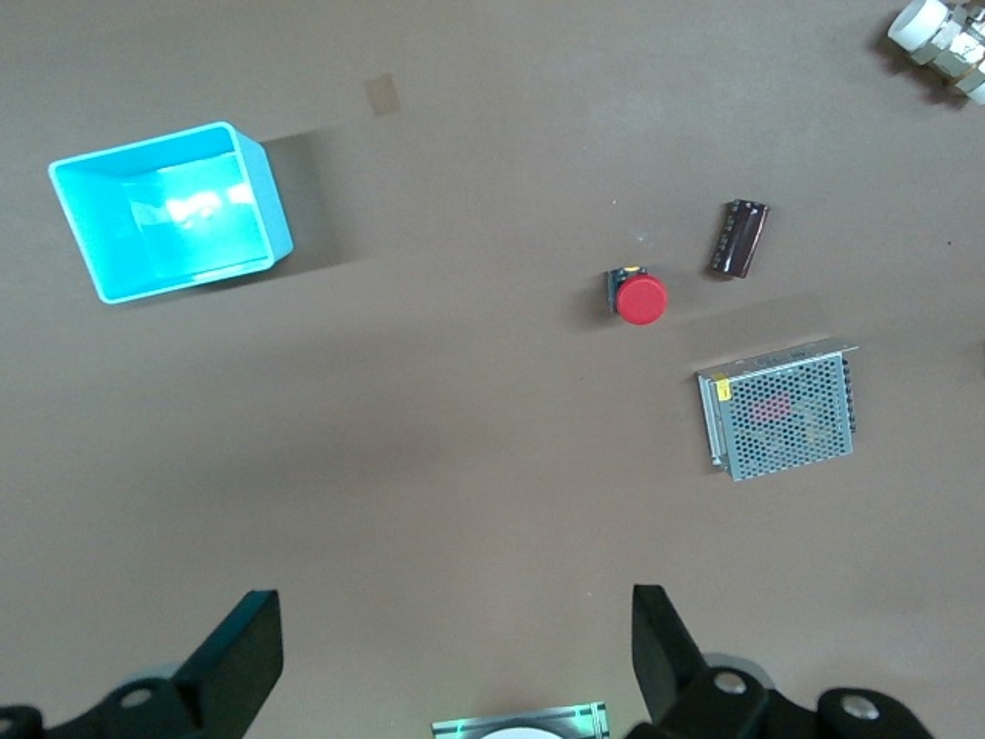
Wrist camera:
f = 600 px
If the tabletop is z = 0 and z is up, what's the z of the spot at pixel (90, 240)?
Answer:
6.2 cm.
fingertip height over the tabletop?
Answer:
39.0 cm.
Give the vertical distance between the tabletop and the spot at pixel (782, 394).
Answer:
3.3 cm.
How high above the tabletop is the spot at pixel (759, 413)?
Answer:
3.2 cm.
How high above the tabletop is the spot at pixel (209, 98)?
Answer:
0.0 cm.
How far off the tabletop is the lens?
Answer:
53.0 cm.
